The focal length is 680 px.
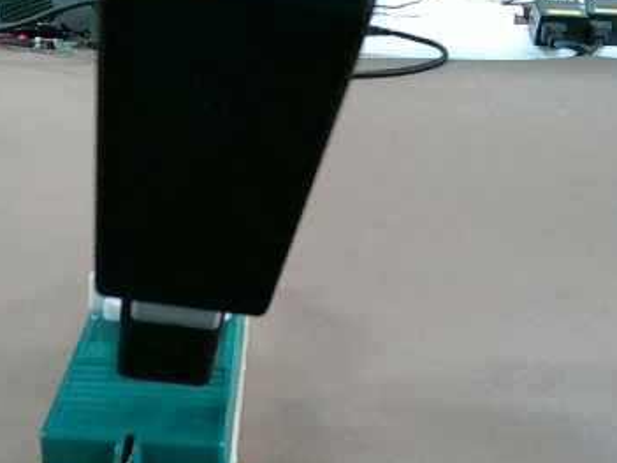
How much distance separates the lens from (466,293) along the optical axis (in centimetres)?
27.1

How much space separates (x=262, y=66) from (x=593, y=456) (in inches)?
6.14

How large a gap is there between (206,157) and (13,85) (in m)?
0.485

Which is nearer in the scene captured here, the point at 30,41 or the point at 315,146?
the point at 315,146

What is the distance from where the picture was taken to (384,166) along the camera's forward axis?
0.392 meters

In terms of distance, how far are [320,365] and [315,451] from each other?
1.56 inches

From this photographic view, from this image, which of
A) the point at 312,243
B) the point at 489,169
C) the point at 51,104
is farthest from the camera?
the point at 51,104

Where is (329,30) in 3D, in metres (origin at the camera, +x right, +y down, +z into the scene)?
(0.002, -0.025, 0.090)

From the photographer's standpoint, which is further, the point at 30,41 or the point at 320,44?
the point at 30,41

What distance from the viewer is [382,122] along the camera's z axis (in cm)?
46.3

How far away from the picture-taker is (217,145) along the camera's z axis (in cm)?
10.0

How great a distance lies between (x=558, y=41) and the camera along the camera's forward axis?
0.731 m

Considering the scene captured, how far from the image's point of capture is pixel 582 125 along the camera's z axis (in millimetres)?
469

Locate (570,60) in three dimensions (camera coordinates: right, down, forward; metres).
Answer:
(0.224, -0.146, 0.635)

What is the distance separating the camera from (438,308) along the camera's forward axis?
0.259 m

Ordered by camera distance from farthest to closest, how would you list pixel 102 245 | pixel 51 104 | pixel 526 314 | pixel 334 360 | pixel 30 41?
pixel 30 41 → pixel 51 104 → pixel 526 314 → pixel 334 360 → pixel 102 245

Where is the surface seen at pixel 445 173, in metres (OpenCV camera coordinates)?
(0.073, -0.030, 0.384)

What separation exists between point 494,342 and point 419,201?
12.0cm

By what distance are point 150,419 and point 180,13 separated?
0.099 meters

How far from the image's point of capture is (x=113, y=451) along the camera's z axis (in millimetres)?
146

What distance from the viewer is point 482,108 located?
49.7 cm

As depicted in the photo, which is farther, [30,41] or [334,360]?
[30,41]

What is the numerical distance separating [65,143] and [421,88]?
0.273m
